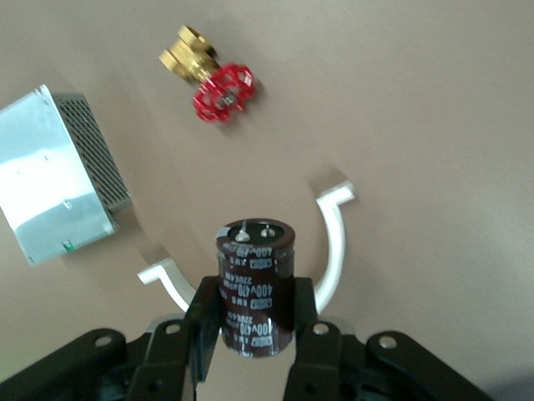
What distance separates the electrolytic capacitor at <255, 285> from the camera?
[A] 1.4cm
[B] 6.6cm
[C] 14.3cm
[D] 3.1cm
[C] 14.3cm
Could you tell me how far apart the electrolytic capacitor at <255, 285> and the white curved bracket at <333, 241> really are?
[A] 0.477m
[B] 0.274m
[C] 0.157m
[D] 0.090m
[C] 0.157m
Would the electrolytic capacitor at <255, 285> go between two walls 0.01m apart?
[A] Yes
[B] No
[B] No
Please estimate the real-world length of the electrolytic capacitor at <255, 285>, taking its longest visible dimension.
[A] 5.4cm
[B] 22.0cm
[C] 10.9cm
[A] 5.4cm
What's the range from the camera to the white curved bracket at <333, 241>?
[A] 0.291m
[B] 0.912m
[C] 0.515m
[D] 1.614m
[A] 0.291m
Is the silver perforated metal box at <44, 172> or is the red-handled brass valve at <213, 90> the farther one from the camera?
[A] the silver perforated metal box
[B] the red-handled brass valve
[A] the silver perforated metal box
